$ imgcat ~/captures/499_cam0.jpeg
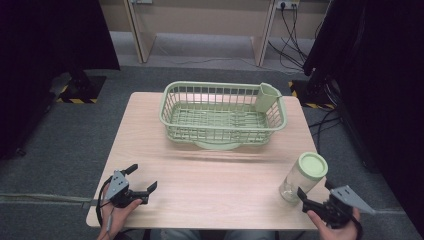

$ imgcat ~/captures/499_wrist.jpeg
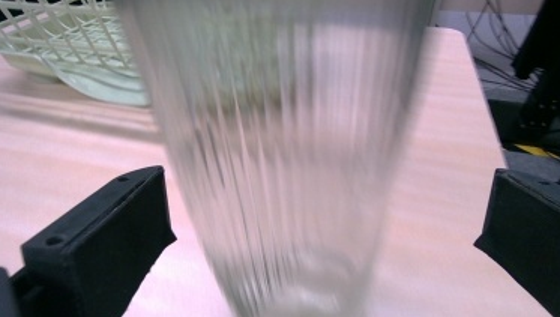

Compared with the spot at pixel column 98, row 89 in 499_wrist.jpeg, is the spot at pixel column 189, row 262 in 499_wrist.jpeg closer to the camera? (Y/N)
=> Y
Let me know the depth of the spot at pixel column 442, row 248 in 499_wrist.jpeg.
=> 21.0 cm
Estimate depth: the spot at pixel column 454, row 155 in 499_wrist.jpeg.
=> 27.7 cm
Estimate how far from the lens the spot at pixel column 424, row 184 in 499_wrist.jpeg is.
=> 25.6 cm
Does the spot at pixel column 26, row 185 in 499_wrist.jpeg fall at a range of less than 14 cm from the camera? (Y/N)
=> N
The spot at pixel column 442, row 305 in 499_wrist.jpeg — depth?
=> 18.3 cm
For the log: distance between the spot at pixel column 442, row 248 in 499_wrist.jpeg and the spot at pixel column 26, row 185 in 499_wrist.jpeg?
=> 33.6 cm
